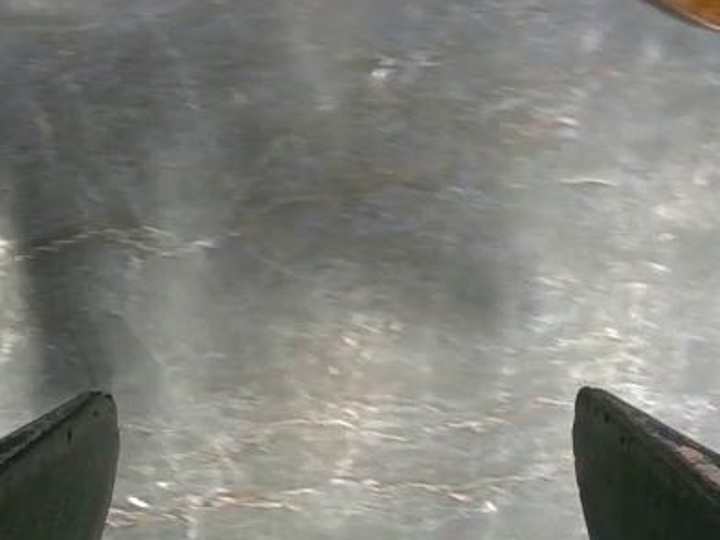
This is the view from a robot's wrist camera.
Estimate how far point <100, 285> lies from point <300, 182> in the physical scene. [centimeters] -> Somewhere around 4.1cm.
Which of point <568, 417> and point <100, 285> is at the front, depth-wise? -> That's point <100, 285>.
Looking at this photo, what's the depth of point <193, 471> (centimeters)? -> Estimated at 16.5cm.
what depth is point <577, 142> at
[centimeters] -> Maybe 15.0cm.
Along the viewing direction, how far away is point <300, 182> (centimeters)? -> I'd say 14.4cm.
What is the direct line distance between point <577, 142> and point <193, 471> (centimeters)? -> About 10.2cm, straight-line.
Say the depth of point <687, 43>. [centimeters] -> Somewhere near 14.6cm.
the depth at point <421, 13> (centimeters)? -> Maybe 13.5cm.
